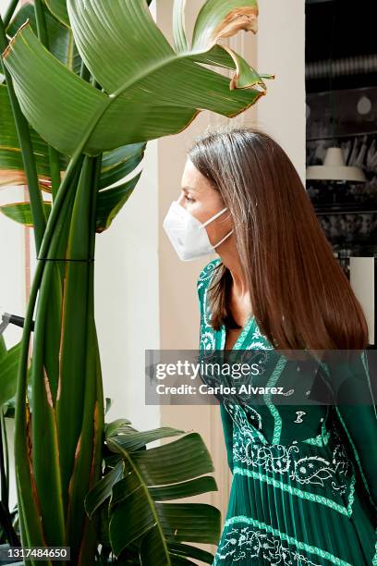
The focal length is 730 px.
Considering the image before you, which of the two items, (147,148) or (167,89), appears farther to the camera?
(147,148)

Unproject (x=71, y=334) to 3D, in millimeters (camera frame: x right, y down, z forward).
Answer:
(-217, 95, 1357)

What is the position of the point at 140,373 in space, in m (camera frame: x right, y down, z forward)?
(-0.14, 0.27, 2.22)

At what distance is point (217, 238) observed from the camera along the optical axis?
53.6 inches

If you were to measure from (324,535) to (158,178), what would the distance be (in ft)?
3.83

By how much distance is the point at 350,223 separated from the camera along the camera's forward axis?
457 cm

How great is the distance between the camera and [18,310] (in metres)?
2.21

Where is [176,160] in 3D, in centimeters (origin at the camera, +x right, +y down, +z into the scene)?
(-3, -35, 211)

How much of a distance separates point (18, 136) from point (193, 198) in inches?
13.4

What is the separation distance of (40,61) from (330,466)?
2.66 feet

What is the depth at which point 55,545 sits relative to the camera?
4.46 ft

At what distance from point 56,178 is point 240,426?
0.59 metres

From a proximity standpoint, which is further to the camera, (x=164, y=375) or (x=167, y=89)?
(x=164, y=375)

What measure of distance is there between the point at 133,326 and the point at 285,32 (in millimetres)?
1032

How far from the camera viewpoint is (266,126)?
2.26 metres

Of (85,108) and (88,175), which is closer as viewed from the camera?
(85,108)

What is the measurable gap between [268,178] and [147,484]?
0.63 meters

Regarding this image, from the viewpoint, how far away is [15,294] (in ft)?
7.29

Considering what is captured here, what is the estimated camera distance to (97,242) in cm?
228

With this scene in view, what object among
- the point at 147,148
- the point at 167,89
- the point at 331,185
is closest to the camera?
the point at 167,89

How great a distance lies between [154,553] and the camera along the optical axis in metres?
1.41

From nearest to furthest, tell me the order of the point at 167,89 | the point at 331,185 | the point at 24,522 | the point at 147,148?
the point at 167,89 < the point at 24,522 < the point at 147,148 < the point at 331,185

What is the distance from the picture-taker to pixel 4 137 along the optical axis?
144 cm
